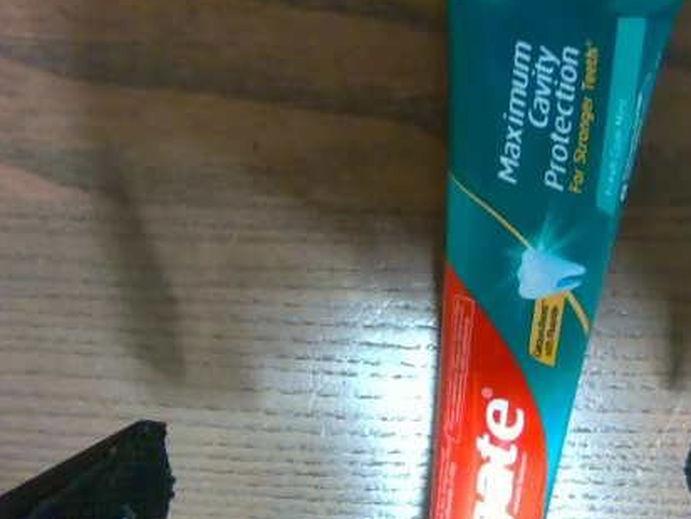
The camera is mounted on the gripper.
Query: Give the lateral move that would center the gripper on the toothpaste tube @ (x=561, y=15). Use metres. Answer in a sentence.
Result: Relative to the jaws, the side-to-side position of the toothpaste tube @ (x=561, y=15) is 0.020 m to the right.
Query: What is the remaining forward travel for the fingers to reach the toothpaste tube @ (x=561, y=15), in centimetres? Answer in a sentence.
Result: Moving straight along its axis, the tool tip reaches the level of the toothpaste tube @ (x=561, y=15) after 1.0 cm.
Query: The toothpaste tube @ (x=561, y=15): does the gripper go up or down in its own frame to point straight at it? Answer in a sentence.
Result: To aim directly at the toothpaste tube @ (x=561, y=15), the end effector must shift, in its own frame, up.
